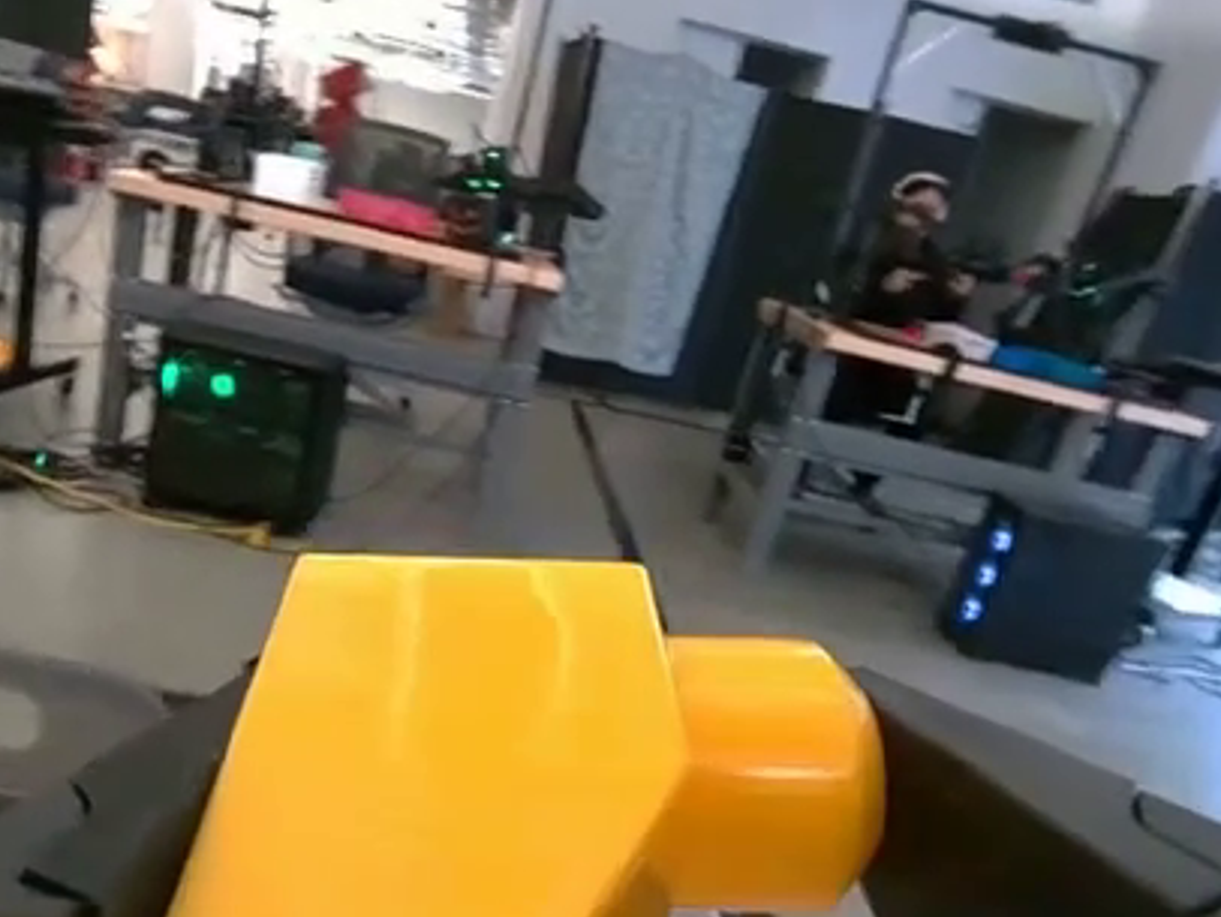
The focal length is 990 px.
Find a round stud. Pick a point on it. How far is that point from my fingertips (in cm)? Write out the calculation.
Where the fingertips would meet: at (571, 704), depth ≈ 10.9 cm
Round stud: at (777, 777), depth ≈ 8.7 cm
Forward = object depth − fingertip depth = 8.7 − 10.9 = -2.2 cm
Right of the fingertips ≈ 1.6 cm
Down from the fingertips ≈ 0.3 cm
Distance = √(forward² + right² + down²) = √((-2.2)² + 1.6² + 0.3²) = 2.7 cm
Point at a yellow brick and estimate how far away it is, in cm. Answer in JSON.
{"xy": [449, 777], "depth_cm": 7.9}
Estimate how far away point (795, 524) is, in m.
3.969
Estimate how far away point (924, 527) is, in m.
3.906
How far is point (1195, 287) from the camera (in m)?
3.542
